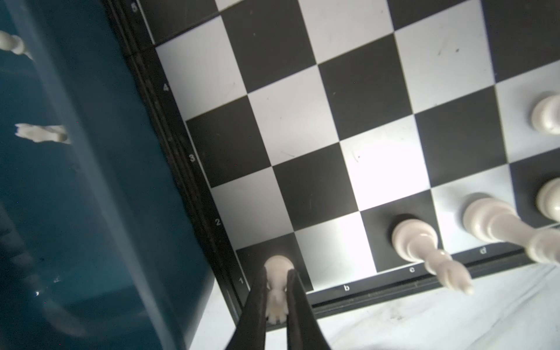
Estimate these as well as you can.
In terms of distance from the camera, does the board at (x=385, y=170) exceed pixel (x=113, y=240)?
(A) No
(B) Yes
A
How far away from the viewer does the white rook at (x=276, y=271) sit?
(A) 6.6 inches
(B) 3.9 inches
B
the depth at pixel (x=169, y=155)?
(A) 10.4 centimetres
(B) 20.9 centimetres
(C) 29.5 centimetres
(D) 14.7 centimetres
A
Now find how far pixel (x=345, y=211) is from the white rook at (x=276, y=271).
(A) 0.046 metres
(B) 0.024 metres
A
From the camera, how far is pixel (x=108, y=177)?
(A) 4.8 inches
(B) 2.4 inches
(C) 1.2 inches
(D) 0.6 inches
B
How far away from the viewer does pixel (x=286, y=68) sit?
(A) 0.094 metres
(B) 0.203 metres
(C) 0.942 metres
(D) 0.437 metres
A
